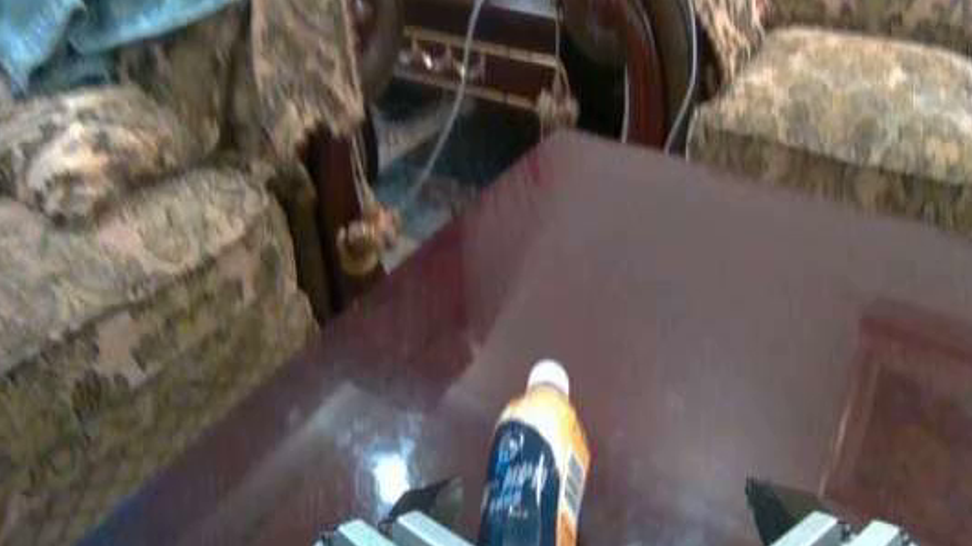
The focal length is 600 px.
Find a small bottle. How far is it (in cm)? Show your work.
Pixel: (538, 468)
Edge pixels: (491, 453), (587, 468)
Apparent span = sqrt((587 - 491)**2 + (468 - 453)**2) = 97 px
Real span ~ 5.8 cm
Distance = focal length * real span / apparent span = 600 * 5.8 / 97 = 35.9 cm
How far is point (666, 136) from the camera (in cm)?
122.9
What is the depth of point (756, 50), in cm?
135.3
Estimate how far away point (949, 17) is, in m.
1.39
